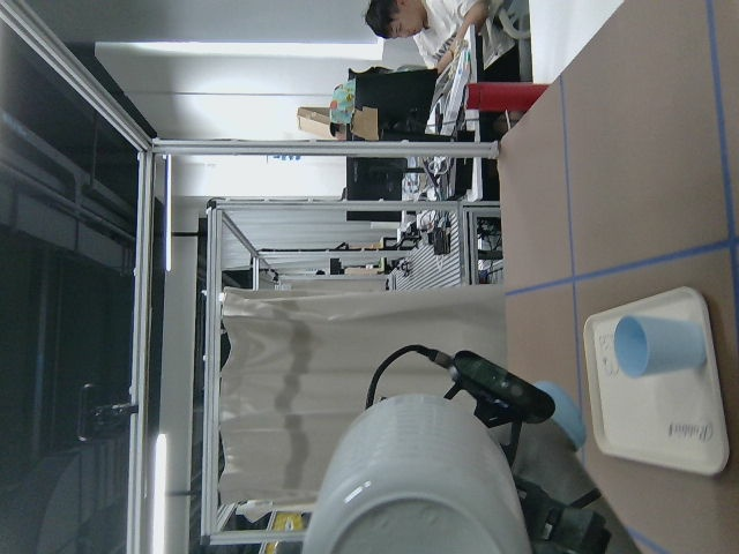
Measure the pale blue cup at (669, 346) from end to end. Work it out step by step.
True size: about 10.8 cm
Edge pixels: (614, 346), (704, 346)
Apparent size = 704 - 614 = 90 px
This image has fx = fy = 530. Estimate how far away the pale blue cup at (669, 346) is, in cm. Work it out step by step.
Distance = focal length * true size / apparent size = 530 * 10.8 / 90 = 63.6 cm
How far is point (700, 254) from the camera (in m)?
0.641
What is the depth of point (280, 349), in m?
1.555
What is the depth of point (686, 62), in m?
0.673
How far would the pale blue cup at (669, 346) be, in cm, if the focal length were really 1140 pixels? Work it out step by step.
Distance = focal length * true size / apparent size = 1140 * 10.8 / 90 = 136.8 cm
